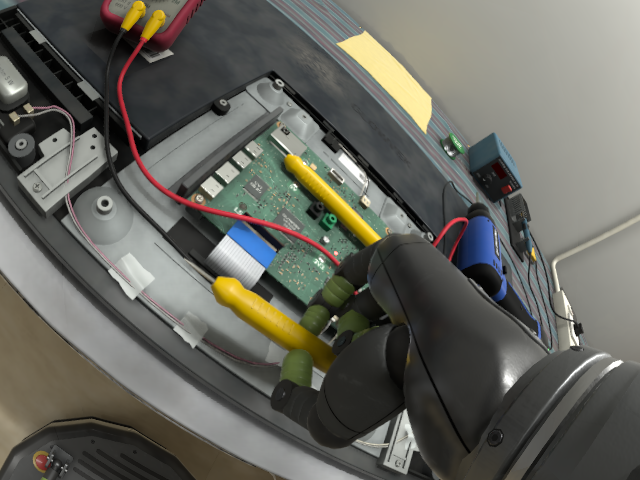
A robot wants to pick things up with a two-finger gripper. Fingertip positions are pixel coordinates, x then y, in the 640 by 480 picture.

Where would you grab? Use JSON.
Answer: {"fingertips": [[270, 77], [273, 111]]}

